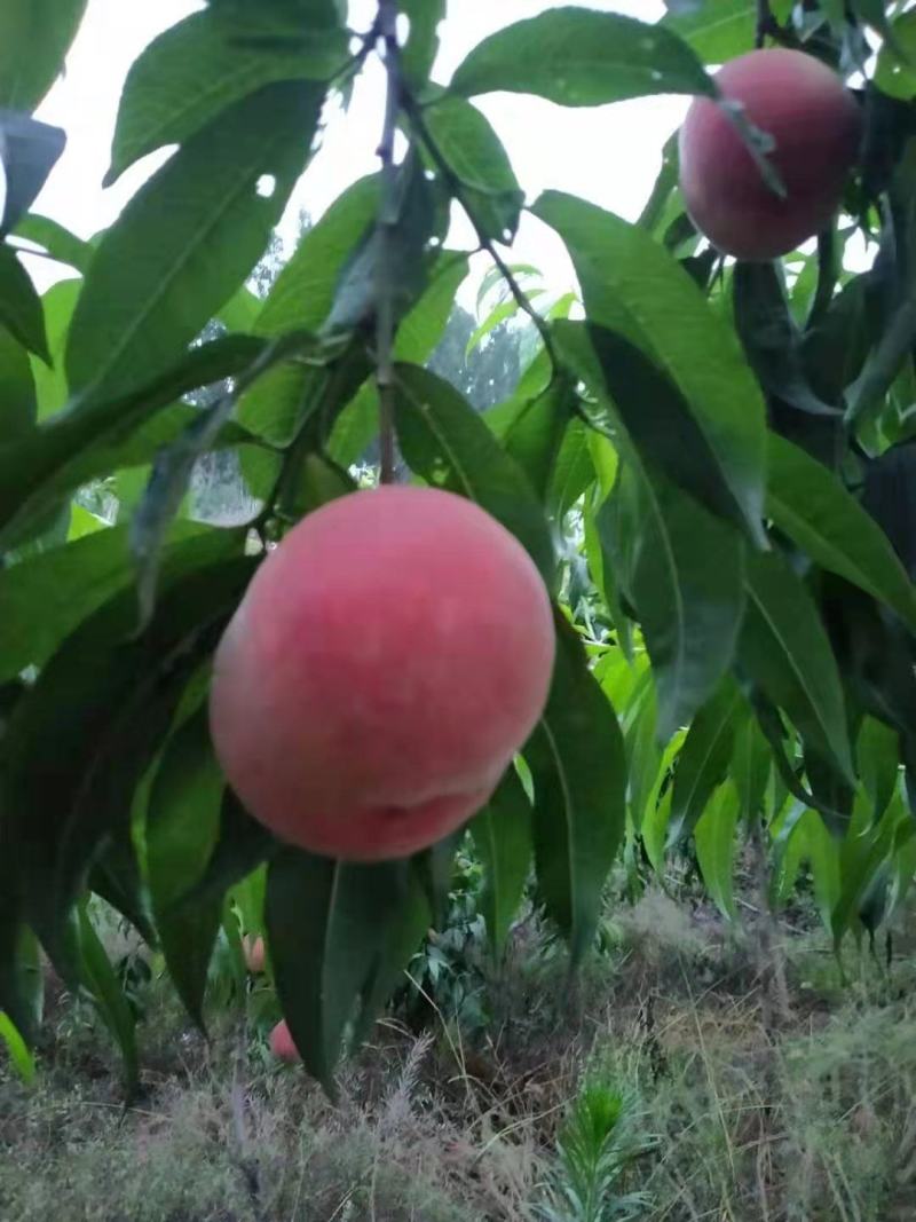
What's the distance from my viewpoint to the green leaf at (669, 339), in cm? 48.3 centimetres
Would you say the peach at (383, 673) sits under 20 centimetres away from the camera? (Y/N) N
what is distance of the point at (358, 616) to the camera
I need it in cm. 37.6 centimetres
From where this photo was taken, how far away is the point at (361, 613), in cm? 37.6 centimetres
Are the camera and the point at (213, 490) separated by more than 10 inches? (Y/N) Y
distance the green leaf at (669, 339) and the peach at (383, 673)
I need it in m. 0.152 metres
